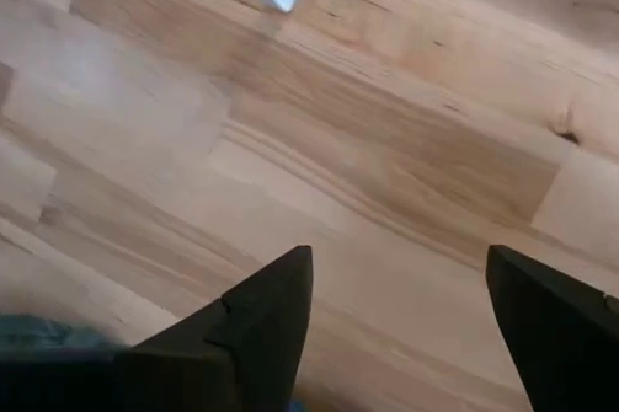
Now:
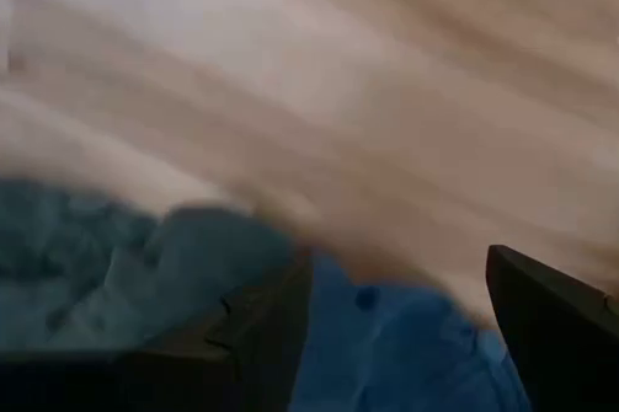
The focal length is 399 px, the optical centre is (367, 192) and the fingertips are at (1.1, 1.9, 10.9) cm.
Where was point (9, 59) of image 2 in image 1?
[41, 215]
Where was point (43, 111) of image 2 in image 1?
[59, 257]
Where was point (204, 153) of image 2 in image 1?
[195, 300]
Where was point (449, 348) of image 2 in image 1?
out of view
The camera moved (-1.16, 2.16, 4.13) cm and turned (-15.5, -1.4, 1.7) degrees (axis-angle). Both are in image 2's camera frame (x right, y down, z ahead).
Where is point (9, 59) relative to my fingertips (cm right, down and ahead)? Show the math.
Match in image 1: (41, 215)
Lens distortion: small
Without the rotation = (41, 215) rotated by (15.5, 1.4, -1.7) degrees = (51, 116)
Shift in y = 116 - 59 = 57 px
Pixels from centre = 116 - 192 = -76 px
Depth = (focal length * move down - pixels from centre * move ahead) / shift = (399 * 2.16 - (-76) * 4.13) / 57 = (861.84 - (-313.88)) / 57 = 1175.72 / 57 = 20.6 cm
Right of the camera ≈ -18.8 cm
Down from the camera ≈ -7.0 cm
From the fingertips = (right, down, depth) - fingertips = (-18.8, -7.0, 20.6) - (1.1, 1.9, 10.9) = (-19.9, -8.9, 9.7) cm
Would closing now pinch that exact spot? no
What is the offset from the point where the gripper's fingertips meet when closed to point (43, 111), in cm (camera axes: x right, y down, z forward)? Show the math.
Match in image 1: (59, 257)
Lens distortion: small
Without the rotation = (59, 257) rotated by (15.5, 1.4, -1.7) degrees = (78, 157)
Shift in y = 157 - 111 = 46 px
Pixels from centre = 157 - 192 = -35 px
Depth = (focal length * move down - pixels from centre * move ahead) / shift = (399 * 2.16 - (-35) * 4.13) / 46 = (861.84 - (-144.55)) / 46 = 1006.39 / 46 = 21.9 cm
Right of the camera ≈ -18.1 cm
Down from the camera ≈ -4.5 cm
From the fingertips = (right, down, depth) - fingertips = (-18.1, -4.5, 21.9) - (1.1, 1.9, 10.9) = (-19.2, -6.4, 11.0) cm
Would closing now pinch that exact spot? no
